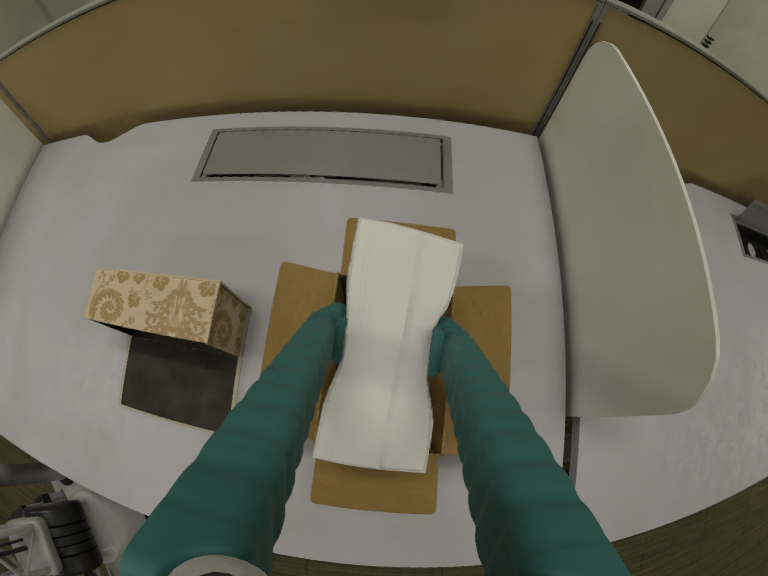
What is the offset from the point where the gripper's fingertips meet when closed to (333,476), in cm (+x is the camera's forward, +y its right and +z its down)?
(4.1, -5.9, 16.2)

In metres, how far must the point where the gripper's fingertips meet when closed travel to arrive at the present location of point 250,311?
0.30

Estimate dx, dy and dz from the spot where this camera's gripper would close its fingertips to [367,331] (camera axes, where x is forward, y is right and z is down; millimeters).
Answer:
(-35, -16, -10)

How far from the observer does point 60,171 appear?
2.019 feet

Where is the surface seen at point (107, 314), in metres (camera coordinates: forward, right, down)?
(0.382, -0.387, 0.037)

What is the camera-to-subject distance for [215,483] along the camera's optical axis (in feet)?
0.21

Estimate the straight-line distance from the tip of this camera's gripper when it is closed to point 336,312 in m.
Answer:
0.05

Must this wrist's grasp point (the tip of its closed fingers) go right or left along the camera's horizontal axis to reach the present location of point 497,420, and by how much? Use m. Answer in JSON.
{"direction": "right", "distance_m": 0.038}

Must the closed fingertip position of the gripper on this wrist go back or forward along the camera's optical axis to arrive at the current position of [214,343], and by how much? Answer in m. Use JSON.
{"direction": "forward", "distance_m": 0.108}

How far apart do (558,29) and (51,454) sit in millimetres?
1230

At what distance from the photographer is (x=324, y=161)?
612 mm

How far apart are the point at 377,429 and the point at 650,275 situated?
1.164ft

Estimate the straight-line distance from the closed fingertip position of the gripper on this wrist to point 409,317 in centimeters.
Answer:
3.7

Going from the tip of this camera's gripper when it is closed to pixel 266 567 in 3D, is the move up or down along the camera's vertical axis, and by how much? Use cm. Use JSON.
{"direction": "down", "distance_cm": 2.3}

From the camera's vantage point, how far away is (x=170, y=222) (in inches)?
22.37

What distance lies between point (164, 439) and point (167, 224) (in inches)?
15.21

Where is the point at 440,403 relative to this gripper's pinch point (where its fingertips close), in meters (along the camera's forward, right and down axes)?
(0.112, 0.066, 0.099)

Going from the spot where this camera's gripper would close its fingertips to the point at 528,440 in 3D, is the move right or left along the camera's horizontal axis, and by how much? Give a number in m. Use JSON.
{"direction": "right", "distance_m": 0.044}

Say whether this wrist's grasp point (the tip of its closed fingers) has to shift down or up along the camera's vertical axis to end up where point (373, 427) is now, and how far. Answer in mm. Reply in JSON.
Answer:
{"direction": "down", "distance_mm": 64}

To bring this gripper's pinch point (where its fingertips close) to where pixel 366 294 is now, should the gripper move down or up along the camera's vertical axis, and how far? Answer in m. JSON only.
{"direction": "up", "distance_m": 0.039}
